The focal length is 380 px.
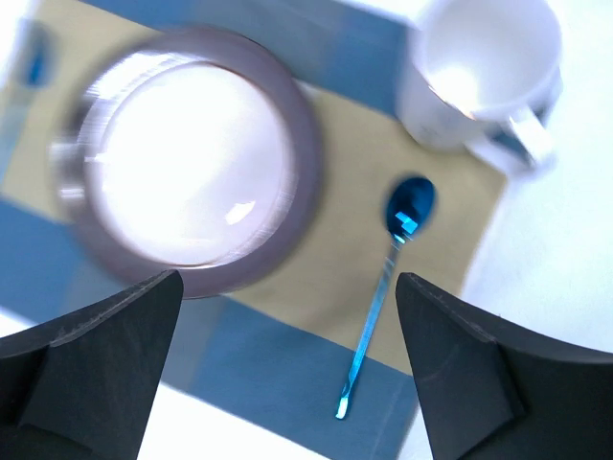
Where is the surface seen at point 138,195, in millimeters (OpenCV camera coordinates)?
(-143, -36, 325)

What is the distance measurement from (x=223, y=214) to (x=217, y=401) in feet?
0.53

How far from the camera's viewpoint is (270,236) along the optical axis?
305mm

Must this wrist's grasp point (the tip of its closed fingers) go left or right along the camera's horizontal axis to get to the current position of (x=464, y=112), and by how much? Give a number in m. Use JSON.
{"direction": "right", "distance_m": 0.096}

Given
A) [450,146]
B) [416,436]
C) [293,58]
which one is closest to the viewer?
[450,146]

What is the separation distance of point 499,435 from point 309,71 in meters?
0.31

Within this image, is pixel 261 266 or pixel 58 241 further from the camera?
pixel 58 241

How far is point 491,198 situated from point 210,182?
0.24 m

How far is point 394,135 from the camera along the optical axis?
318 millimetres

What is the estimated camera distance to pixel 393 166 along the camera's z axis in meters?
0.32

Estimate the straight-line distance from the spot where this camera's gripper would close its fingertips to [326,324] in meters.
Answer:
0.18

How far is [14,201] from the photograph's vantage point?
0.34 metres

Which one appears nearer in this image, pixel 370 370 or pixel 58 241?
pixel 370 370

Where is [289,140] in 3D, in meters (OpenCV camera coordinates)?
(-0.011, -0.079, 0.310)

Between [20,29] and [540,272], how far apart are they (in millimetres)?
520

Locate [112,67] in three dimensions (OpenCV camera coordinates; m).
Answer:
(-0.164, -0.145, 0.319)

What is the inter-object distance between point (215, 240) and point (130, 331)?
21.3 centimetres

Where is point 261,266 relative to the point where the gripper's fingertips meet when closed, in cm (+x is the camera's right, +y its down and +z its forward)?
(-2.7, 0.8, 15.0)

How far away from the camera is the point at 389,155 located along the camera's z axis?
1.040 feet

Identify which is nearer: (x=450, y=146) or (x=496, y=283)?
(x=450, y=146)

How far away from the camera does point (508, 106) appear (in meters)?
0.21

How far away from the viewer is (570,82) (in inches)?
12.22

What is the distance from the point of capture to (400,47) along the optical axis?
32.2cm

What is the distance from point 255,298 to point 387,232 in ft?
0.41

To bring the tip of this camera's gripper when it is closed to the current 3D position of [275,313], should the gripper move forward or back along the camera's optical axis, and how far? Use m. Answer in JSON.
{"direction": "forward", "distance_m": 0.168}

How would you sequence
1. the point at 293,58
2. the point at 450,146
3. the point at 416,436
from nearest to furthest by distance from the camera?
the point at 450,146
the point at 416,436
the point at 293,58

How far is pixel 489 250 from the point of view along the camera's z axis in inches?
12.10
